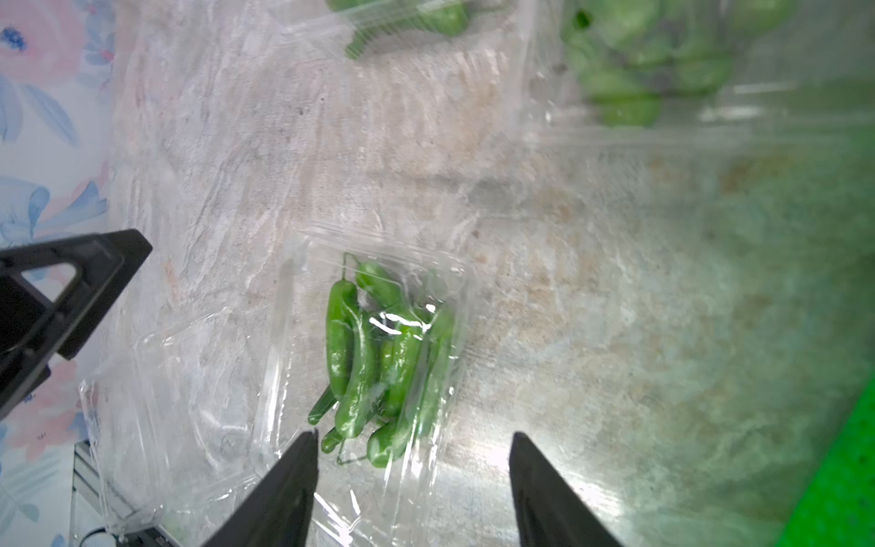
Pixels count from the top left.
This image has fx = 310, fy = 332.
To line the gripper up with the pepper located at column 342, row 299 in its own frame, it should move 0.059 meters left and 0.025 meters down.
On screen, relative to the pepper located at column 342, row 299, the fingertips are lower.
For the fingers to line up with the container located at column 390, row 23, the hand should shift 0.025 meters left.
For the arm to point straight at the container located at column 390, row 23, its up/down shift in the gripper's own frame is 0.139 meters up.
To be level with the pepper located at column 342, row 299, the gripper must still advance 0.125 meters.
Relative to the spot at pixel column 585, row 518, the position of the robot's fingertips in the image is higher.
